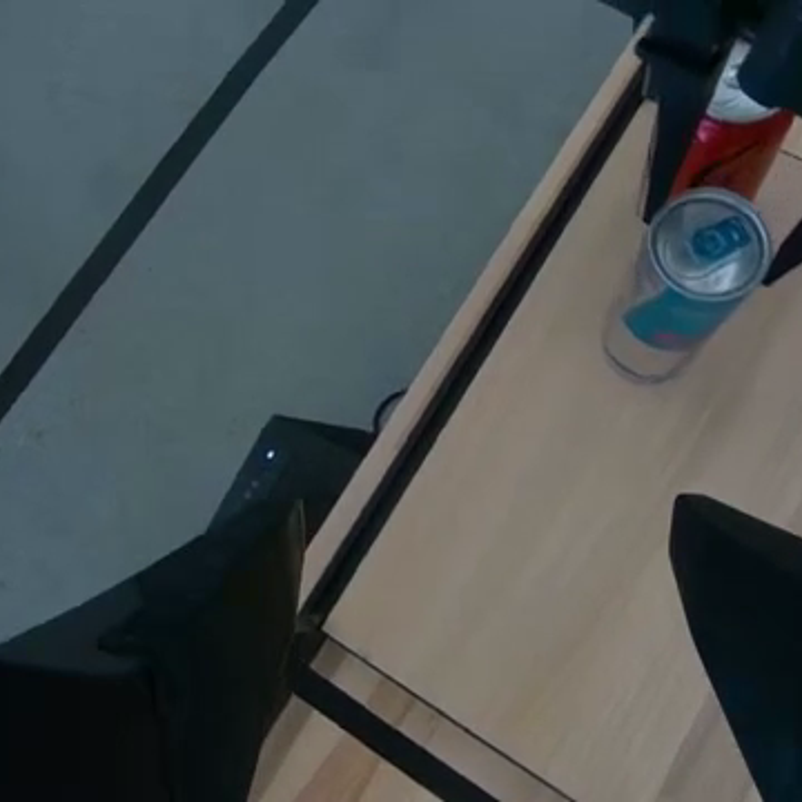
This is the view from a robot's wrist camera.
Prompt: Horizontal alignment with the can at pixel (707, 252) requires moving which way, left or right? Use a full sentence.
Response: Horizontally, the can at pixel (707, 252) is offset from the gripper to the right.

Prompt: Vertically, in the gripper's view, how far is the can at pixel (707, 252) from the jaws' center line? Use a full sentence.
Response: The up/down move of the end effector in its own frame that lines it up with the can at pixel (707, 252) is 0.014 meters up.

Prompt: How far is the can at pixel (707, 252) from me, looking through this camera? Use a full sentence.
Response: The depth of the can at pixel (707, 252) is 0.303 meters.

